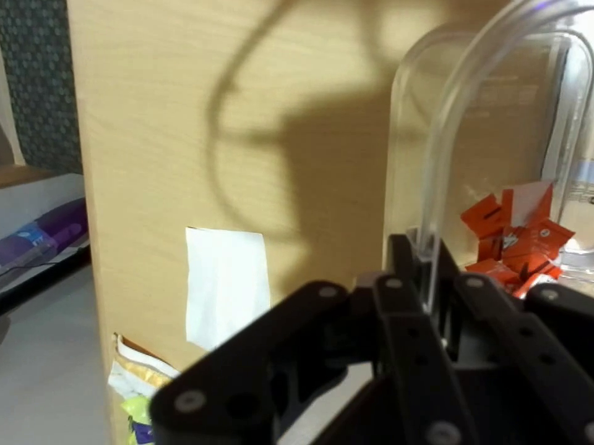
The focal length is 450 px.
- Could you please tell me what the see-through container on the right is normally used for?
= Holding small items
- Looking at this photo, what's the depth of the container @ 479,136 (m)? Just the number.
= 0.378
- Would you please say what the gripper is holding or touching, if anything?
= A clear, curved plastic handle
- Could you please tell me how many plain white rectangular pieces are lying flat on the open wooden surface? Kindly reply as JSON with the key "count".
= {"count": 1}
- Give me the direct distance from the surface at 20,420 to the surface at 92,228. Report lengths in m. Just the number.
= 0.556
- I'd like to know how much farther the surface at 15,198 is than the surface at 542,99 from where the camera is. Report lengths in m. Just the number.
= 0.849
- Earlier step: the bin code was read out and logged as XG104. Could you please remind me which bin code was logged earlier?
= XG104
